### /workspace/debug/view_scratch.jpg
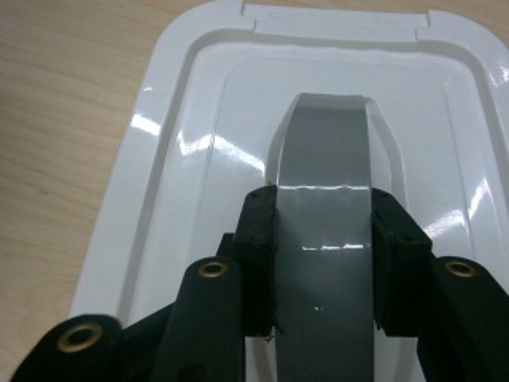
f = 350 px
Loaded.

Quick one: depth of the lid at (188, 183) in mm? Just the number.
171
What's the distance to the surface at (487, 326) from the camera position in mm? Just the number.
49
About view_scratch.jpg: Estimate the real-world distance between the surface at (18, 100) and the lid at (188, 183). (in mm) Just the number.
117
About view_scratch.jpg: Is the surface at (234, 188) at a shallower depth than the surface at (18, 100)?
yep
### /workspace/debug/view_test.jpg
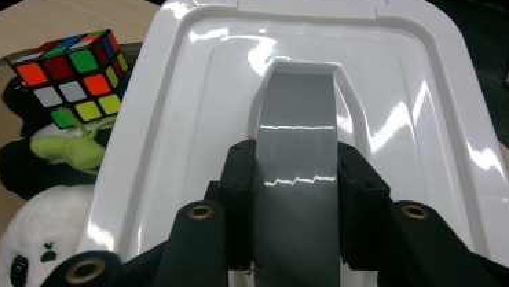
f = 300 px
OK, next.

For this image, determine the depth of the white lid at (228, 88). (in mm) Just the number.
144
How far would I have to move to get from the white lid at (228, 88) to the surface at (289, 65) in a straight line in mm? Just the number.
34
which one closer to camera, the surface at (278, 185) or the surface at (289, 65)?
surface at (278, 185)
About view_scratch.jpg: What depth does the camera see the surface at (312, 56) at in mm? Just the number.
201
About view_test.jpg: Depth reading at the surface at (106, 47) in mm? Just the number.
228
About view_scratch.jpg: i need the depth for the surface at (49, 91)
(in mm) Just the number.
208
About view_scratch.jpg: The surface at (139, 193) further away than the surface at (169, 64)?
nope
